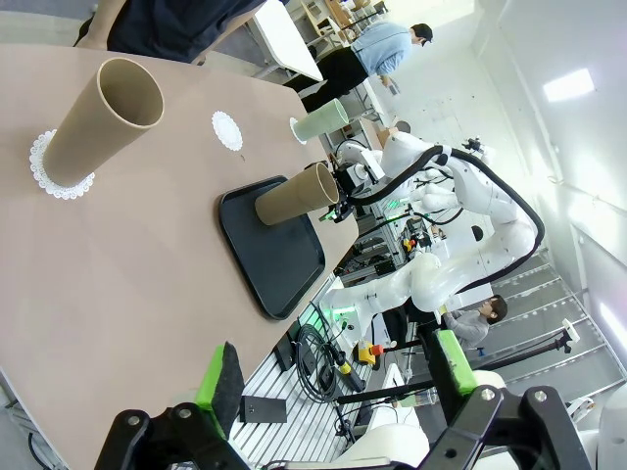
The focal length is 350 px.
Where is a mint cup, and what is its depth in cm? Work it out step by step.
Location: (321, 119)
Edge pixels: (294, 133), (344, 110)
Apparent size = sqrt((344 - 294)**2 + (133 - 110)**2) = 55 px
True size ~ 17.2 cm
Distance = focal length * true size / apparent size = 350 * 17.2 / 55 = 109.5 cm
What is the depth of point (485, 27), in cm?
372.9
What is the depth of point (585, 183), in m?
2.973
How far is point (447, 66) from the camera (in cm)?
420.6
